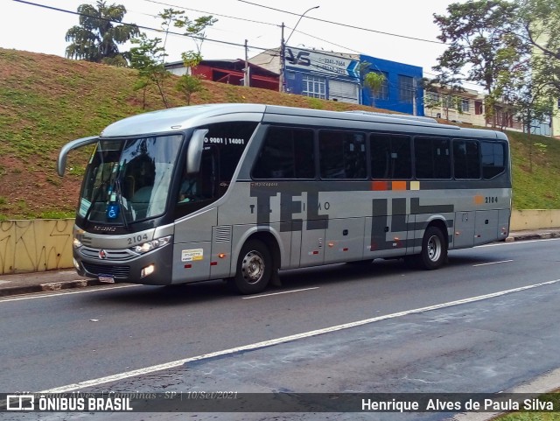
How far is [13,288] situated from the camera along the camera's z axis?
44.2 ft

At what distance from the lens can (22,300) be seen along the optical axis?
498 inches

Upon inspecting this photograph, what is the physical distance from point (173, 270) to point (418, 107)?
175ft

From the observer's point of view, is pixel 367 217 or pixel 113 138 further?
pixel 367 217

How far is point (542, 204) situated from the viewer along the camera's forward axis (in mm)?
37656

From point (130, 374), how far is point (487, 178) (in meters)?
14.0

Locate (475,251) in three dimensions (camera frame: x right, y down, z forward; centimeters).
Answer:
(631, 133, 2253)

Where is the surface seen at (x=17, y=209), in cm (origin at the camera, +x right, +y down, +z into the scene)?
(-683, -2, 1819)

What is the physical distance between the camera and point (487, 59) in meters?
46.3

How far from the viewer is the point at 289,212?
1347 cm

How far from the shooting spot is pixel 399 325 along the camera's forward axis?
10.1m

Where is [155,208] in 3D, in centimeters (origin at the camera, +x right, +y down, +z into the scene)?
(-206, -3, 1151)

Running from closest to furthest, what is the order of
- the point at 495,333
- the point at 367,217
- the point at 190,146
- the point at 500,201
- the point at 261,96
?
the point at 495,333 → the point at 190,146 → the point at 367,217 → the point at 500,201 → the point at 261,96

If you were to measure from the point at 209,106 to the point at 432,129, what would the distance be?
6.95m

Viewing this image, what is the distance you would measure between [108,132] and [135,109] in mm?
14654

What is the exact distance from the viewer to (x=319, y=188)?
1412 cm

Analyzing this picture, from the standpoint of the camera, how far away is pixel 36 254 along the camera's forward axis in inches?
618

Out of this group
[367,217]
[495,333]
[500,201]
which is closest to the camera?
[495,333]

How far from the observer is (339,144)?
14656 millimetres

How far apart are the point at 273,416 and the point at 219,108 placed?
735 centimetres

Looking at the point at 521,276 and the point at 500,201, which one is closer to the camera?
the point at 521,276

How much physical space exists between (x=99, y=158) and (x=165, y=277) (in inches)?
103

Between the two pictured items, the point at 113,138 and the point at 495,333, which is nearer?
the point at 495,333
